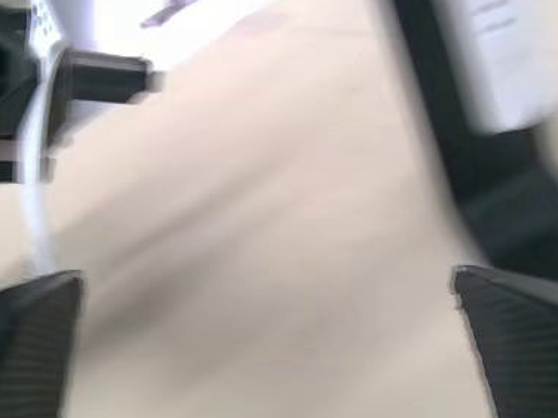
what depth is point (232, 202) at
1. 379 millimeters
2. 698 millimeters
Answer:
1
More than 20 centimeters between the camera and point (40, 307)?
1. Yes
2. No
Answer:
2
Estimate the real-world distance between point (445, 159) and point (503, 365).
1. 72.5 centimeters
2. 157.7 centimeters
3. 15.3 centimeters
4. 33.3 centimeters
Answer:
3
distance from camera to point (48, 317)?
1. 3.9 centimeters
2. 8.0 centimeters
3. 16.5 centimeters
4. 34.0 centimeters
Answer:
2
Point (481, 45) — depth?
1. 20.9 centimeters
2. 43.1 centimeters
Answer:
1
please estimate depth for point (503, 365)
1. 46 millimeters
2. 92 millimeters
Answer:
2
